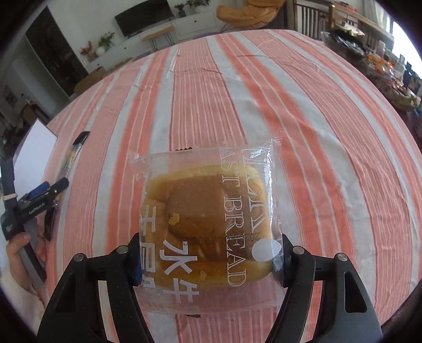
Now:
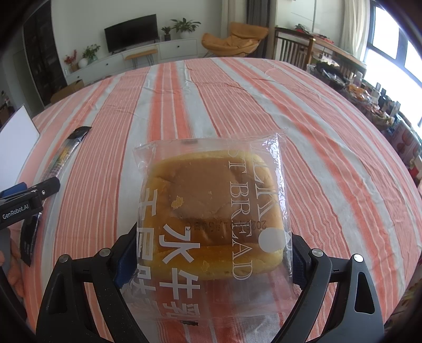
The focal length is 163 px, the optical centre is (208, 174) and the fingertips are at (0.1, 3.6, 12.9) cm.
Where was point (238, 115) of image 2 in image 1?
[197, 107]
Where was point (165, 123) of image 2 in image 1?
[136, 125]
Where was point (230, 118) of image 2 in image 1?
[188, 111]
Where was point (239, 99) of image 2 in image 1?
[208, 86]
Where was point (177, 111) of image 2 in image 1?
[148, 110]
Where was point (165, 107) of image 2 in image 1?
[141, 107]
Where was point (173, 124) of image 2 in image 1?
[140, 126]
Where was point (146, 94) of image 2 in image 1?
[132, 92]
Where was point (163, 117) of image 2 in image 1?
[137, 118]
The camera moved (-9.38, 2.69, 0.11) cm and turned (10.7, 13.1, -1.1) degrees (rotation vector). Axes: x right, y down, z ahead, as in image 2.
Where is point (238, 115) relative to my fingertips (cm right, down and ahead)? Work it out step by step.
Match in image 1: (197, 107)
Lens distortion: small
With the camera's turn undone = (197, 107) rotated by (-10.7, -13.1, 1.1) degrees = (161, 138)
Parallax in x = 161 − 238 = -77 px
Pixels from centre = 161 − 208 = -47 px
Depth = (focal length × move right − pixels from centre × move ahead) / parallax = (163 × (-9.38) − (-47) × 0.11) / (-77) = (-1528.94 − (-5.17)) / (-77) = -1523.77 / (-77) = 19.8 cm
Right of the camera ≈ 3.8 cm
Down from the camera ≈ -7.7 cm
Offset = (right, down, depth) − fingertips = (3.8, -7.7, 19.8) − (0.1, 3.6, 12.9) = (3.7, -11.3, 6.9) cm
If I closed now, would that point be between the fingertips? no
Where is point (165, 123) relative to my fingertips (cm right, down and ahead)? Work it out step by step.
Match in image 1: (136, 125)
Lens distortion: too large to triangulate
Depth by eye ≈ 18.6 cm
Right of the camera ≈ -5.2 cm
Down from the camera ≈ -6.3 cm
Offset = (right, down, depth) − fingertips = (-5.2, -6.3, 18.6) − (0.1, 3.6, 12.9) = (-5.3, -9.9, 5.7) cm
If I closed now, would that point be between the fingertips? no
